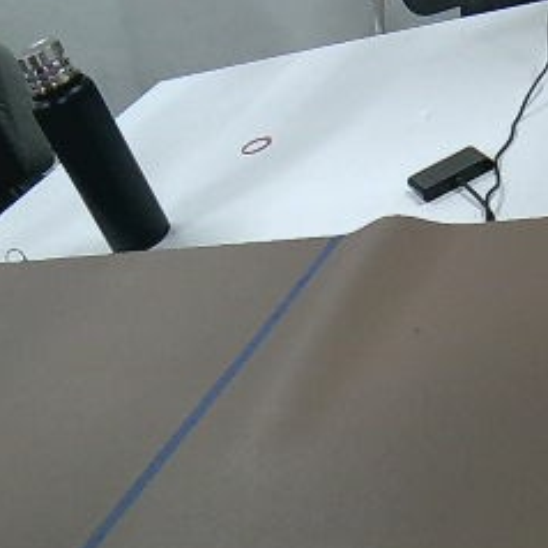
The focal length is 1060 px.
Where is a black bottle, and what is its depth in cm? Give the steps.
Pixel: (74, 113)
Endpoints: (61, 163), (117, 132)
Size in pixels = sqrt((117 - 61)^2 + (163 - 132)^2) = 64 px
True size: about 6.7 cm
Distance from the camera = focal length * true size / size in pixels = 1060 * 6.7 / 64 = 111.0 cm
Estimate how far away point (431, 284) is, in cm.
66.7
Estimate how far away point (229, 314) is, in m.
0.739
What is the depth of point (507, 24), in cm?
129.7
